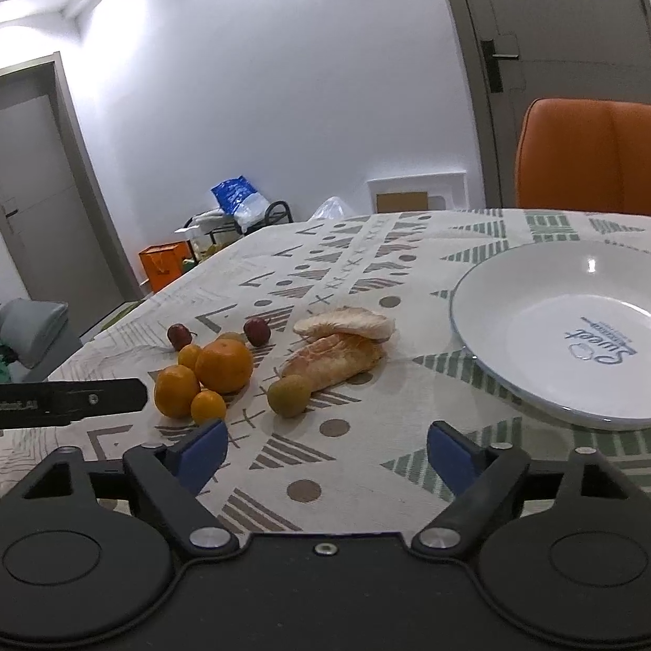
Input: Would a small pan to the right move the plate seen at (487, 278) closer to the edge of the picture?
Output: no
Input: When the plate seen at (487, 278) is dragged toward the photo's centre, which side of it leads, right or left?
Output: left
